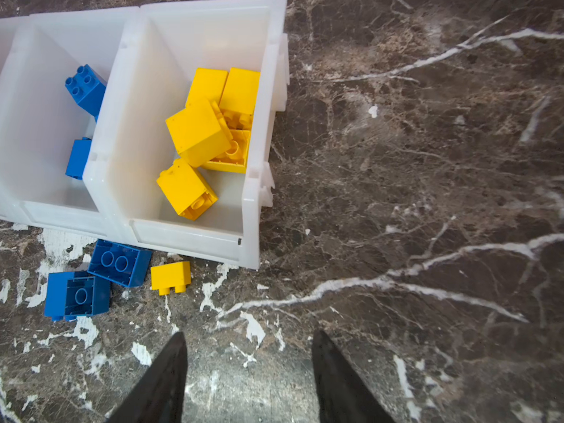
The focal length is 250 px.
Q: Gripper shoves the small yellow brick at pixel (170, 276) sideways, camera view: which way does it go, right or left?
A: Left.
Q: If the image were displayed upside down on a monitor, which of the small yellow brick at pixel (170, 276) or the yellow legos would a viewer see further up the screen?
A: The small yellow brick.
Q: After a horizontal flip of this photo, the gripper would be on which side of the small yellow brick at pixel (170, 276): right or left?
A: Left.
